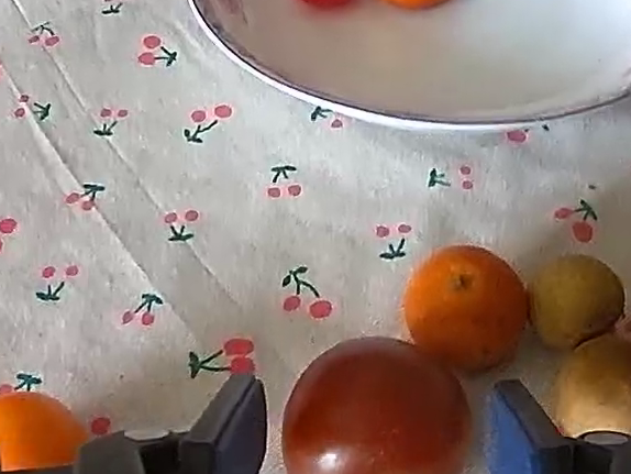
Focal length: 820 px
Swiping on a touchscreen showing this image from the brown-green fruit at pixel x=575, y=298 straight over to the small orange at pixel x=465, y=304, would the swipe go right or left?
left
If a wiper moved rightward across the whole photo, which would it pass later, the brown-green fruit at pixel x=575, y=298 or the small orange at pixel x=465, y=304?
the brown-green fruit
